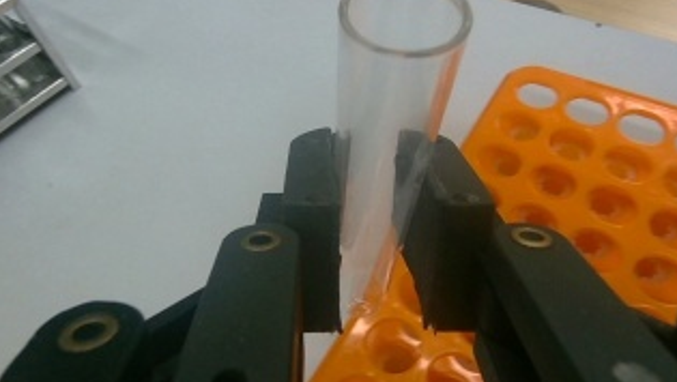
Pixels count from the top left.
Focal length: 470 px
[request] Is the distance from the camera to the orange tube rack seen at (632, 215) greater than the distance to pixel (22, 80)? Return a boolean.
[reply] False
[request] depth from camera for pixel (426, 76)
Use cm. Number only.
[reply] 6.6
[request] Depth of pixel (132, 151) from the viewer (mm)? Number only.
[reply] 283
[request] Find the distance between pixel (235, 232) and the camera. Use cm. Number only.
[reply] 7.7
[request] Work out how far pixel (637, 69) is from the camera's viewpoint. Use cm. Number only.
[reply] 28.3
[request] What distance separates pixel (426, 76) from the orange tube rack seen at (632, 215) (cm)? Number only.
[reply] 15.0
